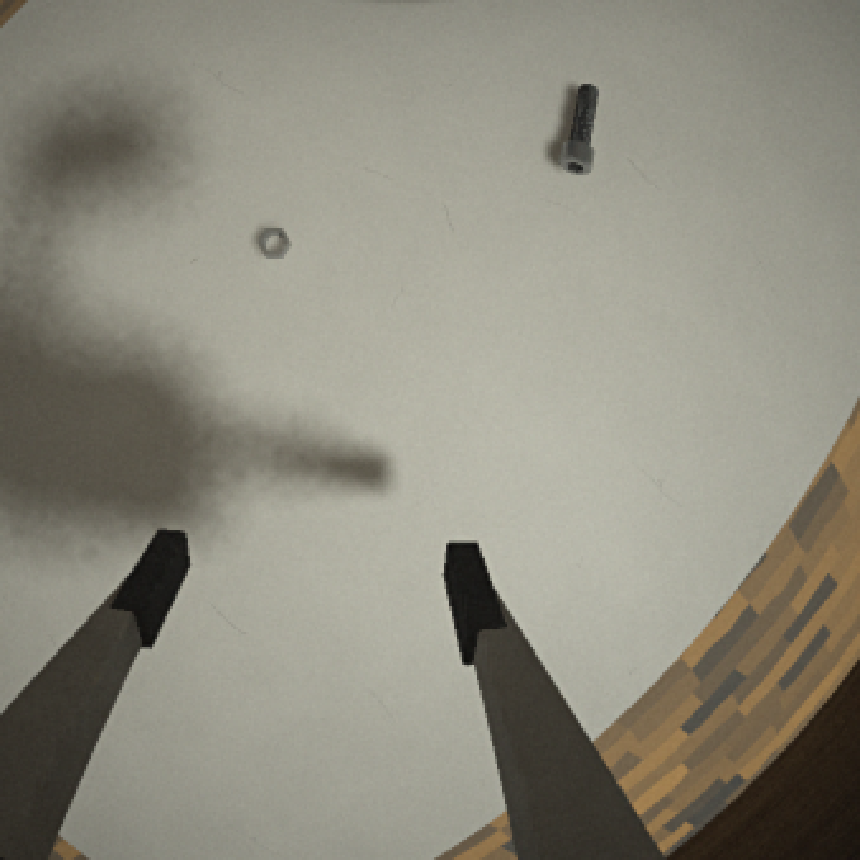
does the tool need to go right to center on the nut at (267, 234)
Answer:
No.
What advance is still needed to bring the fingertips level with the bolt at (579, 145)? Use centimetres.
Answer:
6.8 centimetres.
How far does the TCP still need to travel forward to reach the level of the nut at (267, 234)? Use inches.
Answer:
2.7 inches.
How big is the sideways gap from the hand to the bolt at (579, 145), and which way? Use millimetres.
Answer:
88 millimetres right.
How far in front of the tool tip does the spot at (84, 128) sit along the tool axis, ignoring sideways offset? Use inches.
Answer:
3.6 inches.
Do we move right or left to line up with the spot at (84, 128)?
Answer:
Left.
